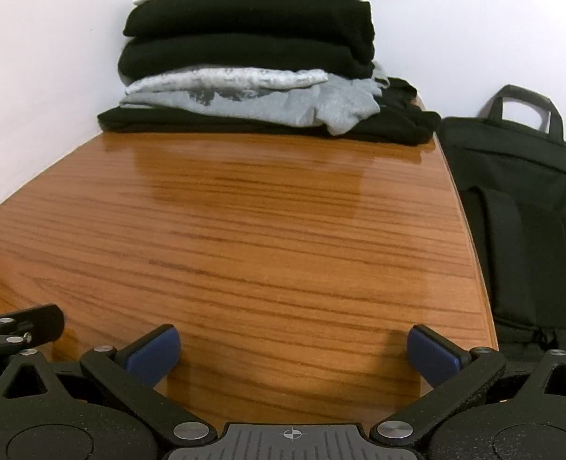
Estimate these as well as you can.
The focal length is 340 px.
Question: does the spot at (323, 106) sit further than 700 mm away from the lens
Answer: no

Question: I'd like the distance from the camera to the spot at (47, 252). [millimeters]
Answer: I'd say 201 mm.

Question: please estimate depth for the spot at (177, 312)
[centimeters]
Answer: The depth is 16.2 cm.

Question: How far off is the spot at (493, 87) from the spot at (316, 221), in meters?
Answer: Approximately 0.601 m.

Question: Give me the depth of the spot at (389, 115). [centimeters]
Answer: Roughly 35.2 cm from the viewpoint.

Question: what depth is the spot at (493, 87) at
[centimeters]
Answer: About 56.4 cm from the camera.

